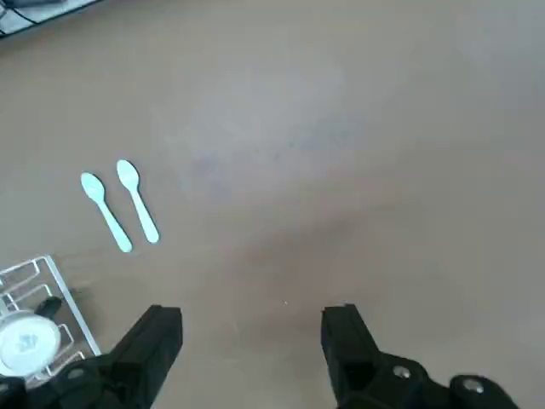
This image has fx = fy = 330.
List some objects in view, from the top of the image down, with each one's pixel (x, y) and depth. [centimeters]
- light blue spoon: [129, 175], 58.6 cm
- light blue spoon: [91, 185], 58.5 cm
- white wire dish rack: [25, 285], 62.4 cm
- white round lid: [28, 343], 51.5 cm

